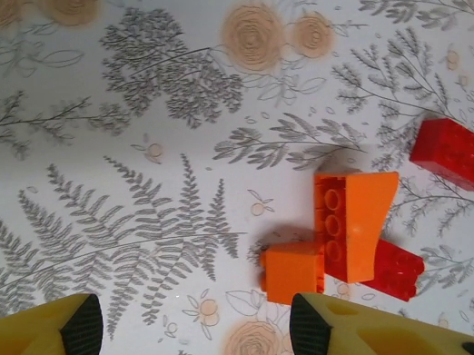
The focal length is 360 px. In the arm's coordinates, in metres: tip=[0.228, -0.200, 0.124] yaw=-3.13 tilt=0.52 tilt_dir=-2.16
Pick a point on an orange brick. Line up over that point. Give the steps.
Orange brick: at (293, 265)
Spot straight below the gripper: (133, 237)
Offset right in the picture ≈ 0.087 m
Offset up in the picture ≈ -0.018 m
Picture right, in the arm's axes = (cos(yaw), sin(yaw)) = (cos(-3.13), sin(-3.13)) = (-1.000, -0.012)
Picture up, in the arm's axes = (-sin(yaw), cos(yaw)) = (0.012, -1.000)
Move = offset right × picture right + offset up × picture up = 0.087 × (-1.000, -0.012) + (-0.018) × (0.012, -1.000) = (-0.087, 0.017) m
New position = tip + move = (0.228, -0.200) + (-0.087, 0.017) = (0.141, -0.183) m
Length of the move = √((-0.087)² + 0.017²) = 0.089 m
Lined up to begin with (within 0.02 m)? 0.089 ≥ 0.02, so no
